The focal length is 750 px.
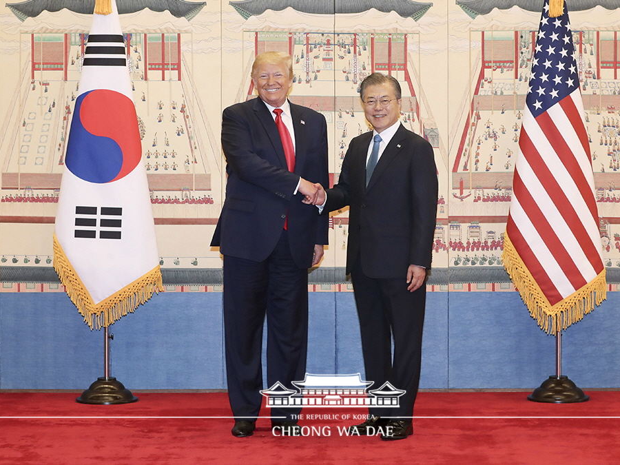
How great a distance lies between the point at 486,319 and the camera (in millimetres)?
4639

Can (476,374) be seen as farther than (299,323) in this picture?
Yes

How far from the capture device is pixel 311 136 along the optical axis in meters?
3.66

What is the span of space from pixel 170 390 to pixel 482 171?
2.38 m

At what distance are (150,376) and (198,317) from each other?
471mm

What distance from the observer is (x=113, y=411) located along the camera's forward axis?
4.13 metres

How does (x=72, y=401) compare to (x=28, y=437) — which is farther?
(x=72, y=401)

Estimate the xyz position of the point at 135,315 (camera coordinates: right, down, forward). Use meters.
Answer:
(-1.08, 0.51, 4.69)

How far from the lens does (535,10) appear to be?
4606 mm

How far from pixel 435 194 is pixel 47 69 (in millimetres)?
2657

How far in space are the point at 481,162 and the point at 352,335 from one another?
135 cm

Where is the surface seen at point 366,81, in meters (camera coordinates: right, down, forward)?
(0.26, -0.71, 3.50)

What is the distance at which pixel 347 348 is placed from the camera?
4.66 m

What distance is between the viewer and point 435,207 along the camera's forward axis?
3.45m

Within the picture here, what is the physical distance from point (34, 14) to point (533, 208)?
128 inches

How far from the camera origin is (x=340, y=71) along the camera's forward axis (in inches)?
182

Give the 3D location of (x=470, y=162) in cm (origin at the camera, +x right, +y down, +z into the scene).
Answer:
(100, -44, 463)

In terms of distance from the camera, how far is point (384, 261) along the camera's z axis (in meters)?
3.41

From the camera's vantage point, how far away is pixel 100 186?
4.27m

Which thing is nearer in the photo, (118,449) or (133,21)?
(118,449)

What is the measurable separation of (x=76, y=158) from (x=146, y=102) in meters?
0.63
